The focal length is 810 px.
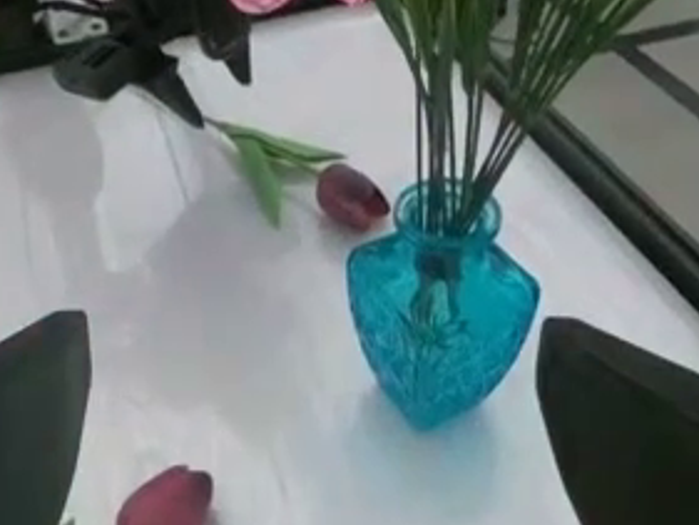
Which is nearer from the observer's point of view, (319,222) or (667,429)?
(667,429)

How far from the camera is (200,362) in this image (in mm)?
454

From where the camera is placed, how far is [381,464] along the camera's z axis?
41.0 centimetres

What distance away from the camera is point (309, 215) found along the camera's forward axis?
0.55 metres

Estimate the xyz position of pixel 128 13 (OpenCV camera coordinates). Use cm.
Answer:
(-14.2, -15.9, 49.0)

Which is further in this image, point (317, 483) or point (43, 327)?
point (317, 483)

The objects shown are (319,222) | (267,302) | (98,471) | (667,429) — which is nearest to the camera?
(667,429)

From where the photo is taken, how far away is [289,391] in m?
0.44

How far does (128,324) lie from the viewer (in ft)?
1.55

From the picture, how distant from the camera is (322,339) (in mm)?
466

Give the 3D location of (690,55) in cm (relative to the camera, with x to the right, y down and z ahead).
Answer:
(93.5, -57.8, 232.8)

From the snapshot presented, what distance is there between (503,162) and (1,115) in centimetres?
48.1

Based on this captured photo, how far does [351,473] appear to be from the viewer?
1.329 feet

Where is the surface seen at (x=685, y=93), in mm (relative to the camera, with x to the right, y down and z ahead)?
(867, -447, 2196)

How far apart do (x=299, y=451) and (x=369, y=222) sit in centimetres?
16.9

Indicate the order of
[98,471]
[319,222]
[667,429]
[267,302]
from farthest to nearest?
[319,222] > [267,302] > [98,471] > [667,429]

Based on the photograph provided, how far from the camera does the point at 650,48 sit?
7.773ft

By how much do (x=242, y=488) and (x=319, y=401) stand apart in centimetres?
6.4

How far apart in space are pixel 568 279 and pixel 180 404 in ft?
0.79

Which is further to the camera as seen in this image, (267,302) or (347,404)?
(267,302)

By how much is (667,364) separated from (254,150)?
1.644 ft

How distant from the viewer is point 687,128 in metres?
2.08

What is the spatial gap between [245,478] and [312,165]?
0.25 metres
